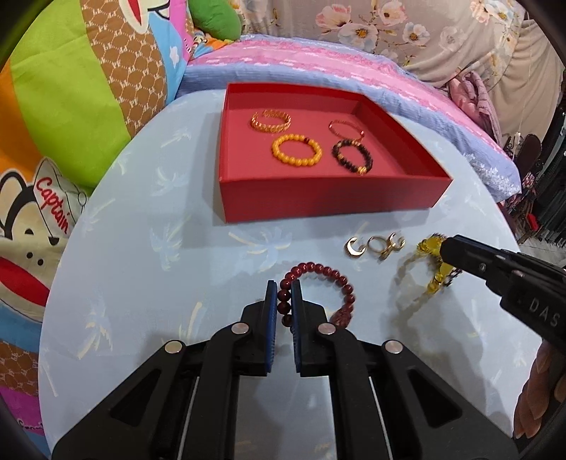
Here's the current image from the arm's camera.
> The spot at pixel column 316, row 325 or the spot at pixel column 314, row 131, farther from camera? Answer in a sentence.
Looking at the spot at pixel column 316, row 325 and the spot at pixel column 314, row 131, the one further back is the spot at pixel column 314, row 131.
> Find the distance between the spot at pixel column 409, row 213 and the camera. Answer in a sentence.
The z-distance from the camera to the spot at pixel column 409, row 213 is 21.6 cm.
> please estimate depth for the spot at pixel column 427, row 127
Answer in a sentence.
The distance from the camera to the spot at pixel column 427, row 127 is 44.8 cm.
